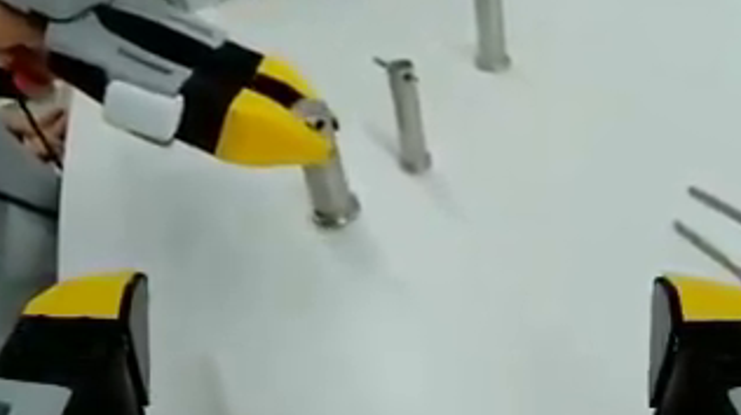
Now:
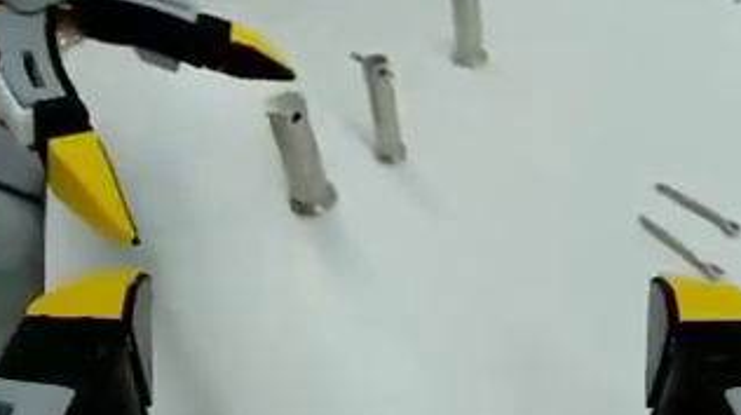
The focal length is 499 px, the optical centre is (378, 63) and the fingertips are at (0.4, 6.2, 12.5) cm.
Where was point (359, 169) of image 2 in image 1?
[382, 178]
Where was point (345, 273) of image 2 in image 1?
[366, 282]
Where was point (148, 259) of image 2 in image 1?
[163, 269]
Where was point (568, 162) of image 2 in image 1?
[596, 167]
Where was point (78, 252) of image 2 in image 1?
[89, 261]
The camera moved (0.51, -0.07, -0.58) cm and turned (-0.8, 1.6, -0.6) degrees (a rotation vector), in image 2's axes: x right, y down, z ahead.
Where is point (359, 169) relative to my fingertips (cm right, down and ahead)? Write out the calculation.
Same point in image 1: (382, 178)
Lens distortion: small
Without the rotation = (382, 178) rotated by (0.8, -1.6, 0.6) degrees = (367, 171)
Shift in x = 367 - 359 = 8 px, too small to triangulate
Depth by eye ≈ 27.7 cm
Right of the camera = (x - centre x) * depth / focal length = (359 - 378) * 27.7 / 499 = -1.1 cm
Down from the camera = (y - centre y) * depth / focal length = (169 - 63) * 27.7 / 499 = 5.9 cm
From the fingertips = (right, down, depth) - fingertips = (-1.1, 5.9, 27.7) - (0.4, 6.2, 12.5) = (-1.5, -0.3, 15.2) cm
Between the fingers? no
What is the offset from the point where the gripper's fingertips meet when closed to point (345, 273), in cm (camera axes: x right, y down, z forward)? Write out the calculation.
Same point in image 1: (366, 282)
Lens distortion: too large to triangulate
Depth by eye ≈ 21.2 cm
Right of the camera ≈ -1.5 cm
Down from the camera ≈ 9.5 cm
From the fingertips = (right, down, depth) - fingertips = (-1.5, 9.5, 21.2) - (0.4, 6.2, 12.5) = (-1.9, 3.3, 8.7) cm
Between the fingers? no
